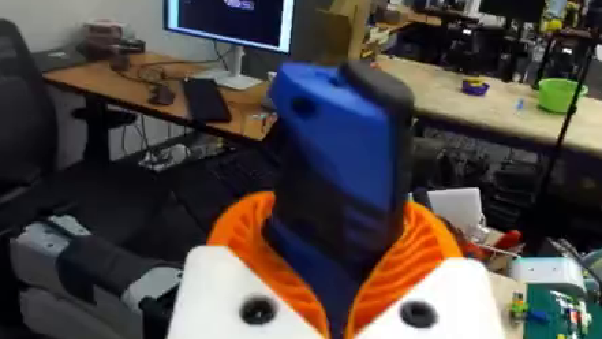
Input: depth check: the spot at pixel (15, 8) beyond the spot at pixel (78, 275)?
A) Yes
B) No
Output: A
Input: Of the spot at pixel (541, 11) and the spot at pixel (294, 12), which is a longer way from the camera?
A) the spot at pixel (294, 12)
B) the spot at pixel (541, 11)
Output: B
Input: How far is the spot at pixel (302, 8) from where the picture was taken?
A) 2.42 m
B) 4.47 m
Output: A
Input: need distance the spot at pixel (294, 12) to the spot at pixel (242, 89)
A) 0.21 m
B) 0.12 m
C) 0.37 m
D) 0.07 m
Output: C
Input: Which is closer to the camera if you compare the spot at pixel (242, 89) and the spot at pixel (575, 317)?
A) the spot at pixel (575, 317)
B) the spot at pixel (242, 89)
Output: A
